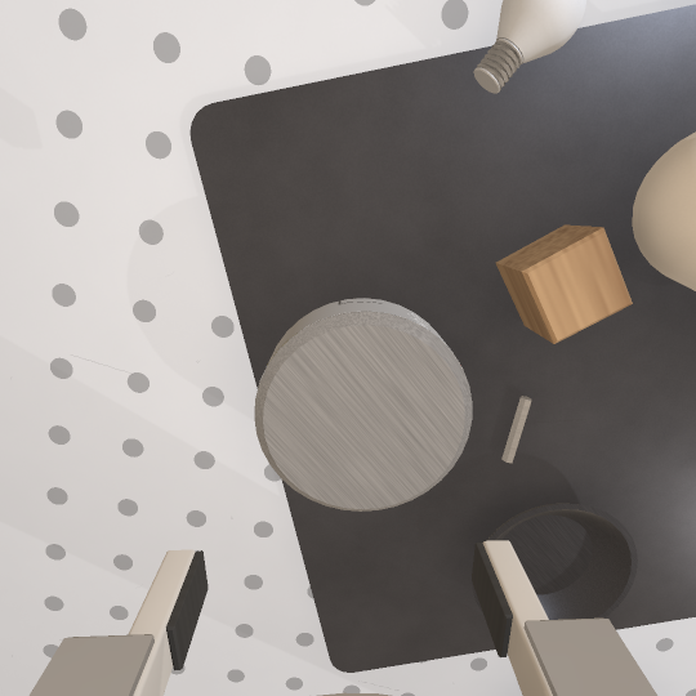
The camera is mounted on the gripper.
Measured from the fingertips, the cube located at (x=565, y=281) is 12.1 cm away.
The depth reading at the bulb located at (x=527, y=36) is 14.7 cm.
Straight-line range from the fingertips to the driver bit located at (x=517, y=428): 12.1 cm.
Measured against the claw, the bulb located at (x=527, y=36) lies right.
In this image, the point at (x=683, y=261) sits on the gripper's right.
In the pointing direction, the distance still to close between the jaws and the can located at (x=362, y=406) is 6.1 cm.
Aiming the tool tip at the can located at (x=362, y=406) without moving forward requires 0.9 cm to the right and 1.5 cm up.
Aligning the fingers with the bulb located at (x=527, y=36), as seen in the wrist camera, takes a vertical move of 14.0 cm up.
